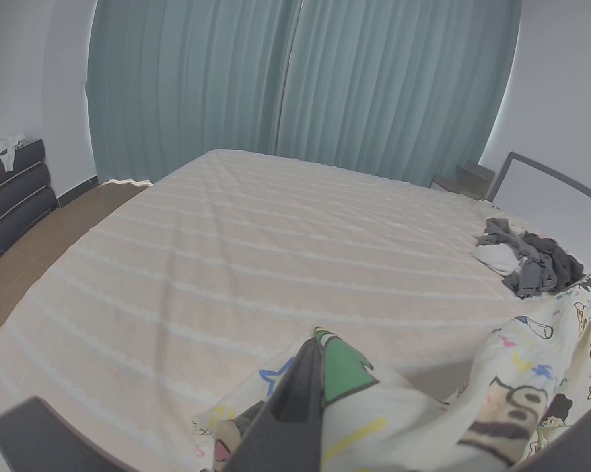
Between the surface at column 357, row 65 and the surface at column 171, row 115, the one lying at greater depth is the surface at column 171, row 115.
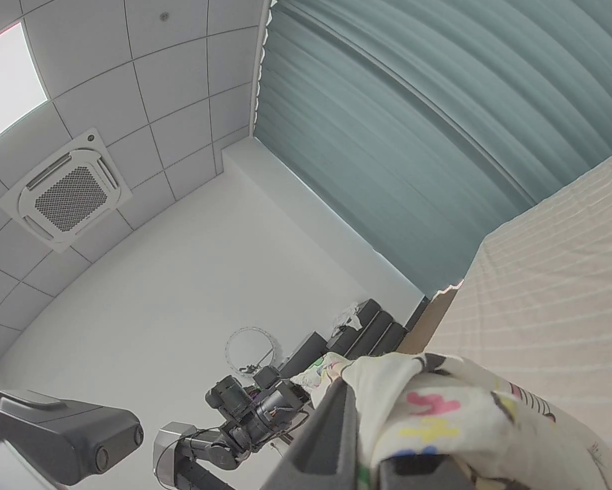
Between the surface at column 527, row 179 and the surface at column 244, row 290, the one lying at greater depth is the surface at column 244, row 290.
